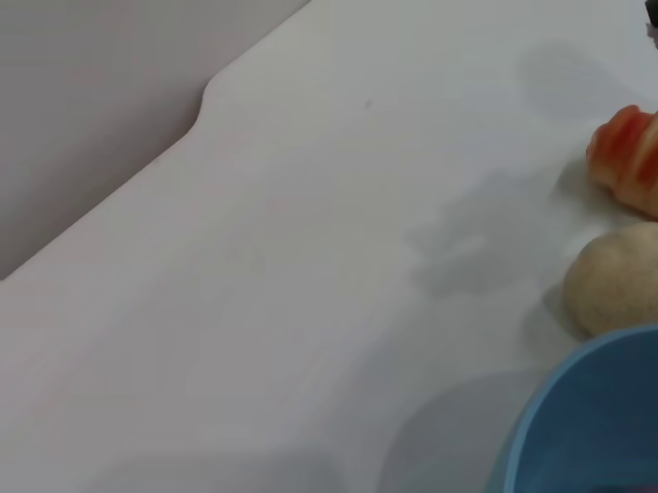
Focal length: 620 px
(1) Of the two, the point at 586,302 and the point at 271,40, which is closest to the camera?
Solution: the point at 586,302
(2) For this image, determine the depth of the point at 222,55. I need it in inches.
Solution: 16.5 inches
(3) Which is nearer in depth, the point at 28,114 or the point at 222,420?
Solution: the point at 222,420
(4) Looking at this photo, is the point at 219,412 or the point at 271,43 farther from where the picture was taken?
Solution: the point at 271,43
(5) How far do you reckon the point at 271,43 is from the point at 586,302 (inches)?
Solution: 11.1 inches
(6) Measure how far the point at 219,412 and the point at 222,55 are from each other. I need it in inches.
Solution: 9.8 inches
(7) The point at 222,420 from the point at 271,40, distance (inches)?
Solution: 11.2 inches
